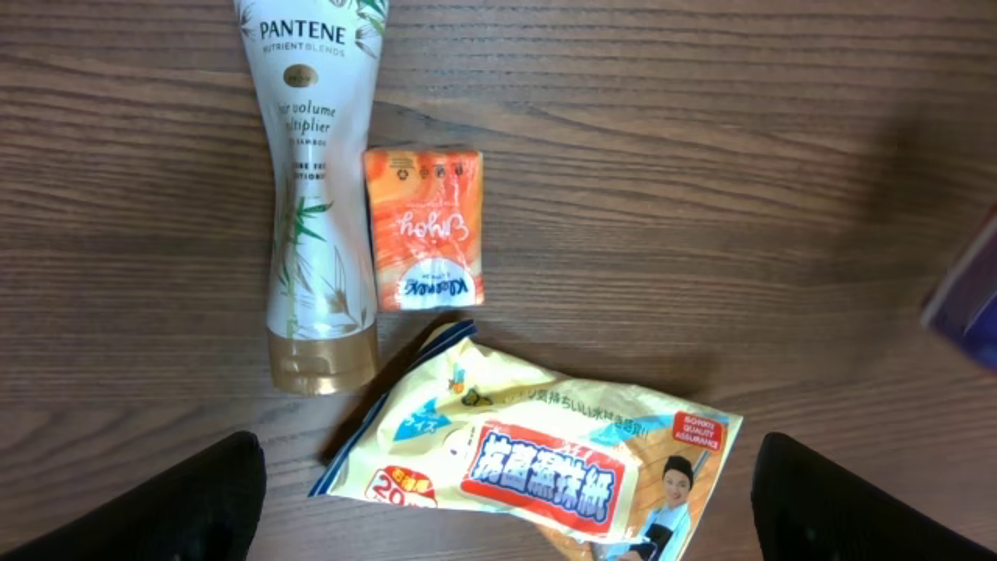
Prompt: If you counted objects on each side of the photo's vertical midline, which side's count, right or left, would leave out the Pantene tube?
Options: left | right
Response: right

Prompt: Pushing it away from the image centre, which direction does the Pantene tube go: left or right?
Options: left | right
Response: left

